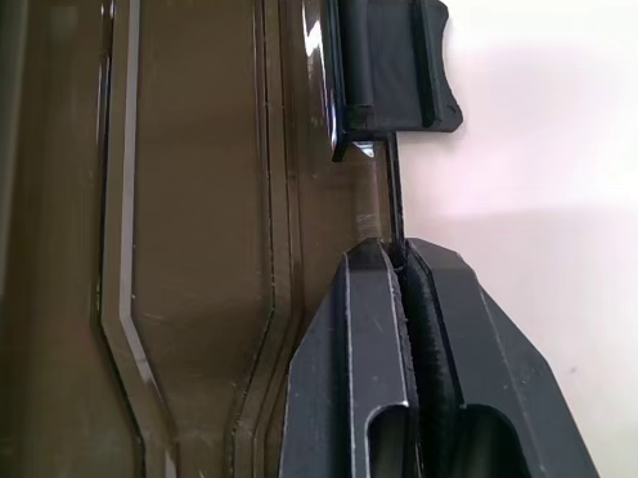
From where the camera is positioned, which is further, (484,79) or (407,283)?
(484,79)

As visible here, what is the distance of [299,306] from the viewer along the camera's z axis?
9.6cm

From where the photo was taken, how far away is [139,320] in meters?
0.09

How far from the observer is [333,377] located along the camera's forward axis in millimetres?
63

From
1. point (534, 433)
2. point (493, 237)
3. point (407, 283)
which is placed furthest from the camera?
point (493, 237)

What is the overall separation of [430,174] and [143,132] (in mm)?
64

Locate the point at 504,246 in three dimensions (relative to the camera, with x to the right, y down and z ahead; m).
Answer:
(0.042, 0.002, 0.113)

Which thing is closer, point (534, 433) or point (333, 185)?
point (534, 433)

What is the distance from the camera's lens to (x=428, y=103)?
0.347 ft

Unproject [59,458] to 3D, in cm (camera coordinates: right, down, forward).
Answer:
(-4.2, 3.6, 8.3)

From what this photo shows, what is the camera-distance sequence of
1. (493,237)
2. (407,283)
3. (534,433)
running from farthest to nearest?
(493,237) > (407,283) > (534,433)

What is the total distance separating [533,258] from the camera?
112 mm

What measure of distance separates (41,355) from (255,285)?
0.04 metres

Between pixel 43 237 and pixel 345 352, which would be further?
pixel 43 237

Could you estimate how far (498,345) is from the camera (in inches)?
2.58

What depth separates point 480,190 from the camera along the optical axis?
117 millimetres

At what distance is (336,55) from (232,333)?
0.06 metres

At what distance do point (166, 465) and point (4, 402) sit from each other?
0.03 meters

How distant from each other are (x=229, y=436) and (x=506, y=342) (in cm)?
4.9

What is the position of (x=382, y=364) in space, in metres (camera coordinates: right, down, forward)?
(0.008, 0.015, 0.063)

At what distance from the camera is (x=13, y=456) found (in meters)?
0.08

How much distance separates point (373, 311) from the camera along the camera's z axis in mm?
70
